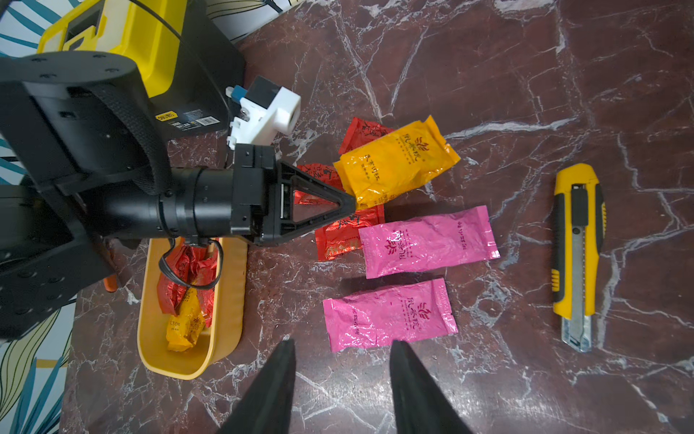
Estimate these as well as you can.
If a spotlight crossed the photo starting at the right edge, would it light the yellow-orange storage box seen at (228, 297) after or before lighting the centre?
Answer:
After.
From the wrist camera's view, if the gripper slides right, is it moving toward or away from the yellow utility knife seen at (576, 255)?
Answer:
Toward.
